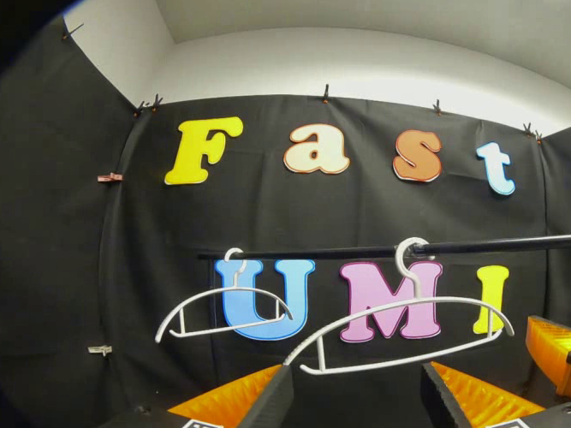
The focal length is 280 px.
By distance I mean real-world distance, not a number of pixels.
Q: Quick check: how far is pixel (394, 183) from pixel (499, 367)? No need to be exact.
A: Approximately 38 inches
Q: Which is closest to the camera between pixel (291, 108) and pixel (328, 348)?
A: Pixel (328, 348)
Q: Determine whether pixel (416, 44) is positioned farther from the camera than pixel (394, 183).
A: Yes
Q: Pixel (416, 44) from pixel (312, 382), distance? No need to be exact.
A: Approximately 91 inches
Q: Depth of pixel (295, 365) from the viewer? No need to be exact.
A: Approximately 29 inches
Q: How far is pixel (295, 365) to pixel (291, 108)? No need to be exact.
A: Approximately 43 inches
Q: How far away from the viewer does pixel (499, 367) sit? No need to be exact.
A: Approximately 26 inches
